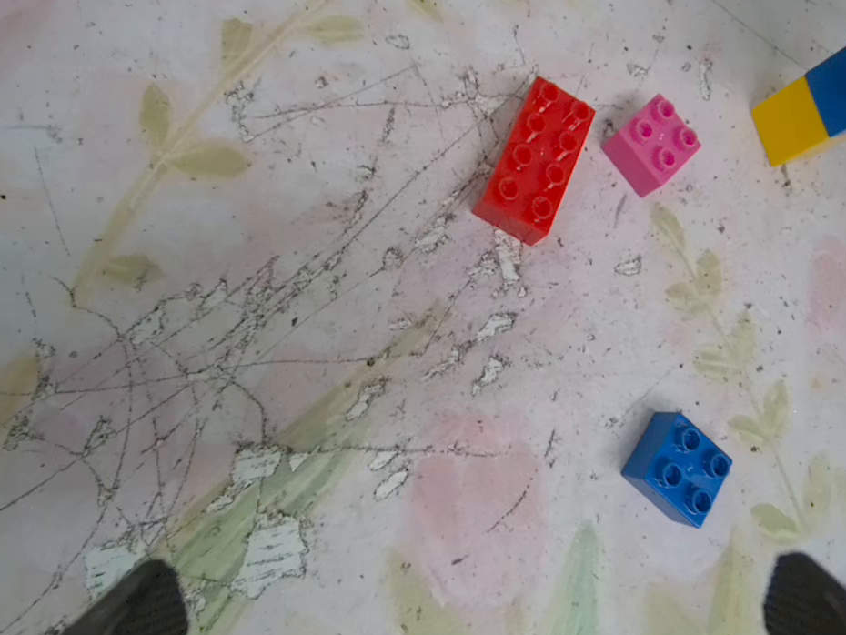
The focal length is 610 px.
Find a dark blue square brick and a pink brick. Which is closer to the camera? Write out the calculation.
Dark blue square brick: at (679, 468), depth ≈ 24.7 cm
Pink brick: at (654, 142), depth ≈ 28.5 cm
Compare the depths: 24.7 < 28.5
Answer: dark blue square brick
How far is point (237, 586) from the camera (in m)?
0.22
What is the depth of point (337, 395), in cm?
24.2
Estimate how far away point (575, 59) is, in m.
0.31
